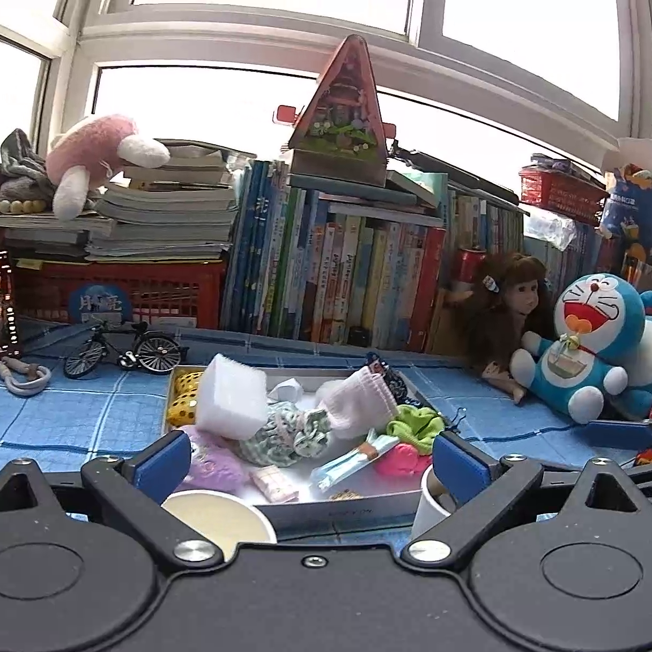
How wide must the gripper open to fit around the foam block at (x=231, y=407) (m)? 0.068 m
How far is the blue plush at (x=598, y=311) to the red crate at (x=160, y=289) (m)? 0.671 m
Please estimate how far the model bicycle at (x=154, y=352) lies from the foam block at (x=231, y=407). In m, please. 0.252 m
